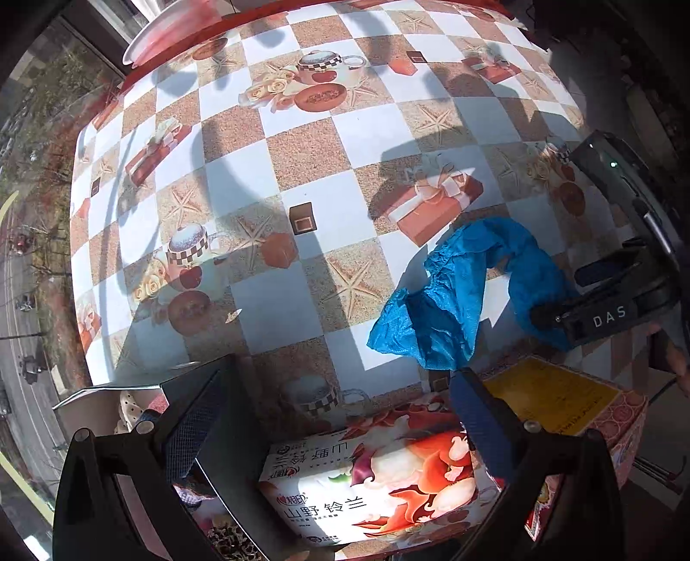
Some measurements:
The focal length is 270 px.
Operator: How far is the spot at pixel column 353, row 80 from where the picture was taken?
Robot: 20.8cm
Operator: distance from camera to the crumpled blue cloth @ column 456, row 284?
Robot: 18.4cm
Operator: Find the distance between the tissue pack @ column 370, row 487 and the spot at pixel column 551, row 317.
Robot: 17.0cm
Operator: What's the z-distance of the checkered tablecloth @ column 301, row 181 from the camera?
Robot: 21.2cm
